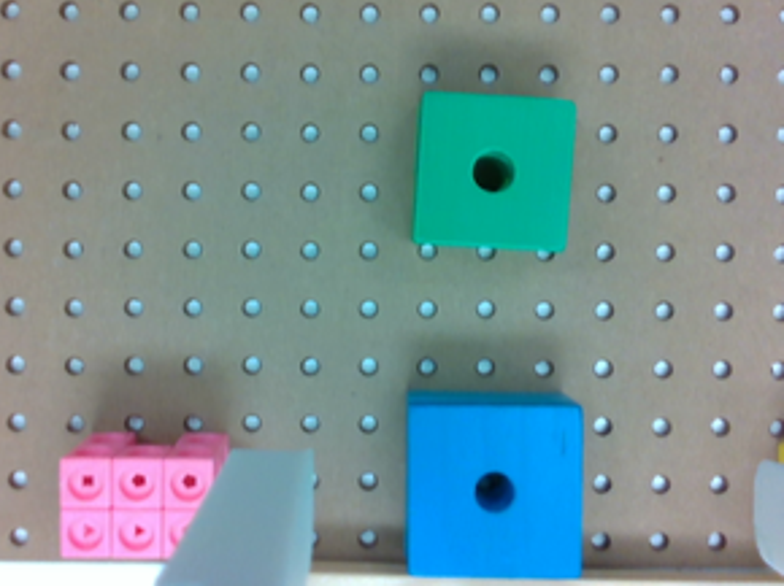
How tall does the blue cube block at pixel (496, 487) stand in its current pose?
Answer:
I'd say 1.3 in.
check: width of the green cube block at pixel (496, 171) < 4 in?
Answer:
yep
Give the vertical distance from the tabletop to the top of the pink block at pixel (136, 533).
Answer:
Its top is 1.5 in up.
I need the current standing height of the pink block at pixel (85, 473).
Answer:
It's 1.5 in tall.
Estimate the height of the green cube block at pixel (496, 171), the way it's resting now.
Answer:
I'd say 1.2 in.
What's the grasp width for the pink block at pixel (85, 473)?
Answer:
0.7 in wide.
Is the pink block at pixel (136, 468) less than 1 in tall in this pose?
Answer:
nope
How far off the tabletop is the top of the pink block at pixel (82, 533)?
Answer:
Its top is 1.5 in up.
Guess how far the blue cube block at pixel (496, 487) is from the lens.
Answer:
It's about 14.0 in away.
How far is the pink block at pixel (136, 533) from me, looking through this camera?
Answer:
The camera is 12.8 in from the pink block at pixel (136, 533).
